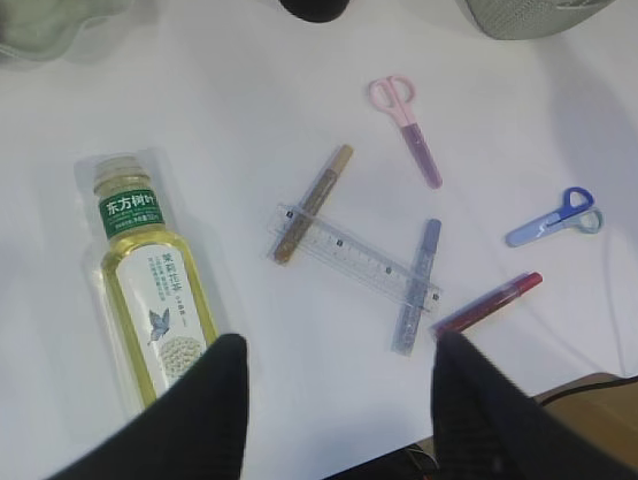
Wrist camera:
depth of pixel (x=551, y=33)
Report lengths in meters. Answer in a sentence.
Along the camera's viewing axis, pixel (x=551, y=33) is 0.636 meters out.
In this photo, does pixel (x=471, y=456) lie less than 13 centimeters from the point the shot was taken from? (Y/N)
Y.
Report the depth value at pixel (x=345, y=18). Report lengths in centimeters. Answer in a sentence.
The estimated depth of pixel (x=345, y=18) from the camera is 56.9 centimeters.
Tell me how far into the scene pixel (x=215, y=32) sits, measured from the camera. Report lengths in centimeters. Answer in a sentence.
The camera is separated from pixel (x=215, y=32) by 52.0 centimeters.
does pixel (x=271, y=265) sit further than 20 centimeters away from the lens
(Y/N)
Y.
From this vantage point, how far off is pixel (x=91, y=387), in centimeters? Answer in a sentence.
The depth of pixel (x=91, y=387) is 41.4 centimeters.
